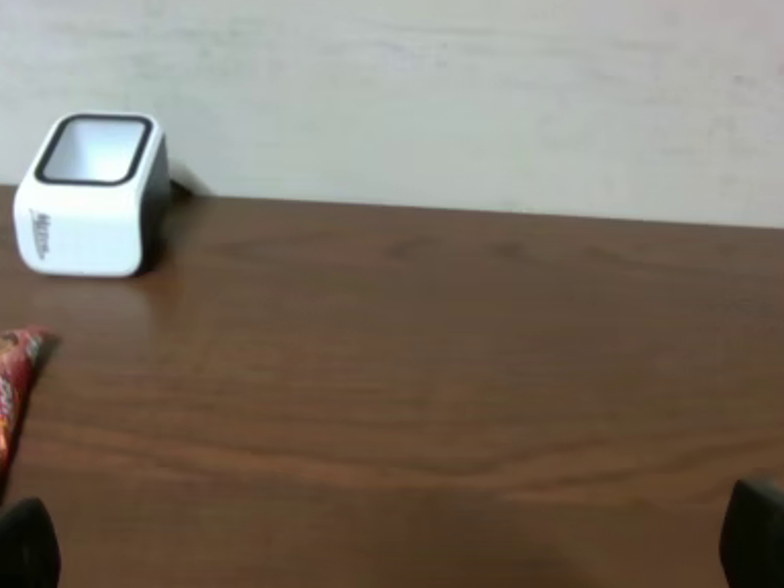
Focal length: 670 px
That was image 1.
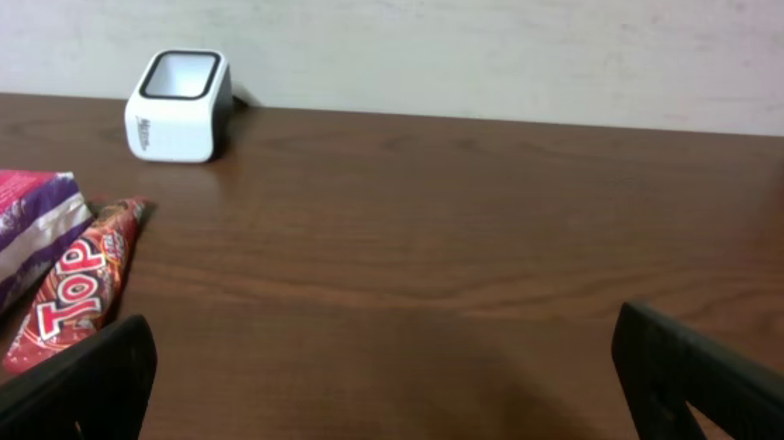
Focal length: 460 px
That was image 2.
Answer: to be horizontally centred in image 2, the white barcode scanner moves right.
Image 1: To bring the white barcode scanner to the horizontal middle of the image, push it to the right.
